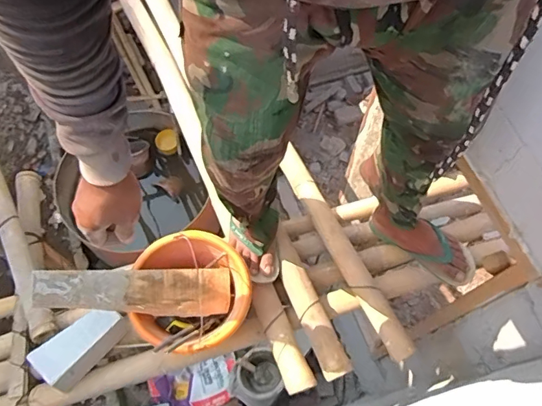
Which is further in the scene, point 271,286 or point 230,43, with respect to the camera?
point 271,286

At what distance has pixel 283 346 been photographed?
1.023 m

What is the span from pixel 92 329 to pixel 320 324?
0.511 meters

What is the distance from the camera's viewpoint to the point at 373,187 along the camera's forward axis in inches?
45.22

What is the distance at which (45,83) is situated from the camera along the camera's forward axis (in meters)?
0.437

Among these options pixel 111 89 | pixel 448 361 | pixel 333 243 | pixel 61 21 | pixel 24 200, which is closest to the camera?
pixel 61 21

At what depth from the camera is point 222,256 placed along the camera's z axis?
1042 millimetres

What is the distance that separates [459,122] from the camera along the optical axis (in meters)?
0.716

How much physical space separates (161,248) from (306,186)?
429 millimetres

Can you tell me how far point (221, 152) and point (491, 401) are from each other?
953 millimetres

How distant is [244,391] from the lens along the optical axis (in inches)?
98.97

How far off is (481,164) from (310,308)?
18.99 inches

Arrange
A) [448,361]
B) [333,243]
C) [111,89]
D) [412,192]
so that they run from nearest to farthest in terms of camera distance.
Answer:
[111,89] < [412,192] < [333,243] < [448,361]

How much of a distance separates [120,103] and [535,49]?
667mm

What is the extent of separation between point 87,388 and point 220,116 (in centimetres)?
77.5

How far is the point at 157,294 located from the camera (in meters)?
0.963

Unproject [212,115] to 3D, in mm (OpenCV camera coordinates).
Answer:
(-77, -113, 602)

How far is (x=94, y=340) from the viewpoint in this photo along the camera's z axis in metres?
1.002

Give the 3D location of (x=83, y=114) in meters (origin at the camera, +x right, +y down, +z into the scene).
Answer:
(-0.192, -0.090, 0.474)

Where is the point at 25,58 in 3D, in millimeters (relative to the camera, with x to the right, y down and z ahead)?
(-218, -128, 411)

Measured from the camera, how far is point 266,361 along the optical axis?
2549 mm

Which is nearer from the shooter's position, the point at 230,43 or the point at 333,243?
the point at 230,43
